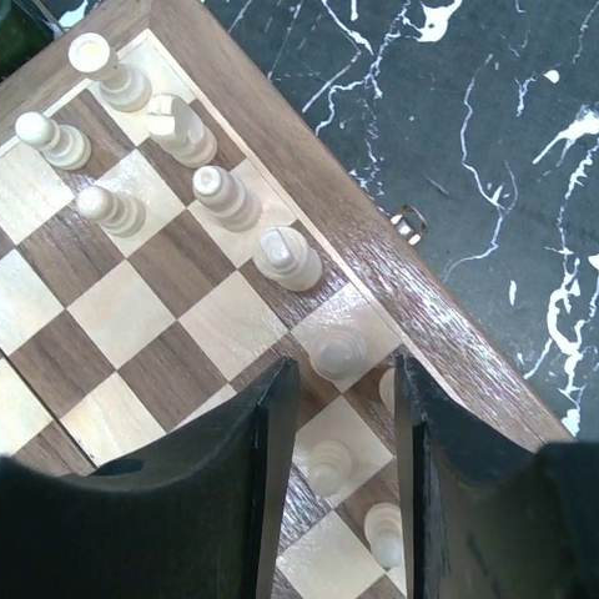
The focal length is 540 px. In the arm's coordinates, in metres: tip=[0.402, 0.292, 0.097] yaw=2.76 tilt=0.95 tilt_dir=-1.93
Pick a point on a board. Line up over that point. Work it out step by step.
Board: pixel (49, 337)
Where the gripper would land: (352, 362)
Offset right in the picture ≈ -0.115 m
Offset up in the picture ≈ 0.010 m
Picture right, in the arm's axes = (cos(yaw), sin(yaw)) = (cos(2.76), sin(2.76)) = (-0.928, 0.372)
Picture up, in the arm's axes = (-sin(yaw), cos(yaw)) = (-0.372, -0.928)
Move = offset right × picture right + offset up × picture up = -0.115 × (-0.928, 0.372) + 0.010 × (-0.372, -0.928) = (0.103, -0.052) m
New position = tip + move = (0.402, 0.292) + (0.103, -0.052) = (0.505, 0.240) m
Length of the move = √(0.103² + (-0.052)²) = 0.115 m
Lined up already (within 0.02 m)? 0.115 ≥ 0.02, so no
